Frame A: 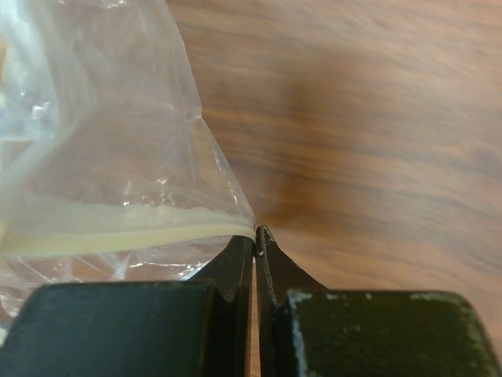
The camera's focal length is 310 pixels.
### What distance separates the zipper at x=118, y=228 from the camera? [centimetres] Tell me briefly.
The depth is 19.2 cm.

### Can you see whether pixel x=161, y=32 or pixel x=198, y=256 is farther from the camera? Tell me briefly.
The more distant is pixel x=198, y=256.

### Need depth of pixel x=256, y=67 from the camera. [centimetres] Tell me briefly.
I'd estimate 15.2 cm.

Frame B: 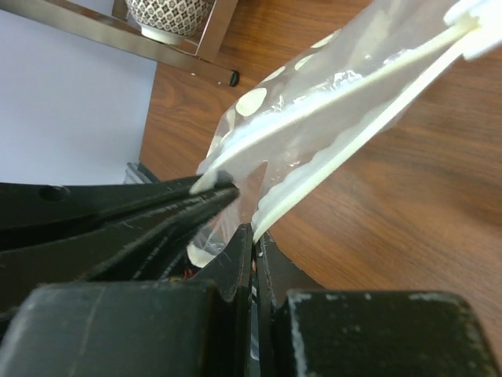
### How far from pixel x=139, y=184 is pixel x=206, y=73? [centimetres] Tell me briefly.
Approximately 31.6 cm.

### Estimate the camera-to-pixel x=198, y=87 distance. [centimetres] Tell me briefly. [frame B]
It's roughly 51.3 cm from the lens.

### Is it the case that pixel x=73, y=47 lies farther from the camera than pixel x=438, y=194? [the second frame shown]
yes

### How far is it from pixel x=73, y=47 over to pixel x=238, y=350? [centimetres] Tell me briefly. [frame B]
About 63.8 cm apart.

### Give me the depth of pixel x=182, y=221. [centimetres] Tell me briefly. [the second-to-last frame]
Roughly 18.5 cm.

